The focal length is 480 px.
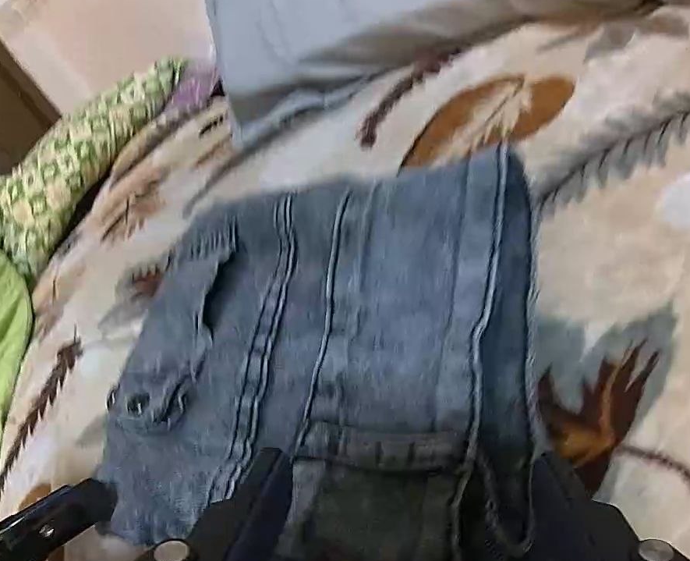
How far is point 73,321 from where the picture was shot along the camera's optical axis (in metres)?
0.503

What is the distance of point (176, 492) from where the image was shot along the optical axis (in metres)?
0.181

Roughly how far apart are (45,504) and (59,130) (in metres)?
0.768

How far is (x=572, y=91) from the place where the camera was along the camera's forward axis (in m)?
0.323

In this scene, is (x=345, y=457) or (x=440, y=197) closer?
(x=345, y=457)

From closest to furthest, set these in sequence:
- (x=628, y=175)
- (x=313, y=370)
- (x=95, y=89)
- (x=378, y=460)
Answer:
(x=378, y=460)
(x=313, y=370)
(x=628, y=175)
(x=95, y=89)

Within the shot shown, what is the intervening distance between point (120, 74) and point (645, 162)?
3.979 feet

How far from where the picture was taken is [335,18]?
0.458 meters

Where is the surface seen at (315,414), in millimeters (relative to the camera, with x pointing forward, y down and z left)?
(178, 51, 12)

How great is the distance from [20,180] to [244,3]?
0.480 meters

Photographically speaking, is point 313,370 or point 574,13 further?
point 574,13

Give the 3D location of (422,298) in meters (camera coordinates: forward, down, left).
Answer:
(0.191, 0.007, -0.031)

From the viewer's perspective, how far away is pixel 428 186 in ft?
0.726

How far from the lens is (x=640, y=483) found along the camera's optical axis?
137 millimetres

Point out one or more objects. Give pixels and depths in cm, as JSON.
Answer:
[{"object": "green-patterned cloth", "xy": [79, 165], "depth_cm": 69.4}, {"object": "jeans", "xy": [367, 344], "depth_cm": 18.9}]

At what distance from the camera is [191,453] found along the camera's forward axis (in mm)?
192

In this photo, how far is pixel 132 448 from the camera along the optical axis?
0.211 meters

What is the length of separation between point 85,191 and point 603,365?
2.620 ft
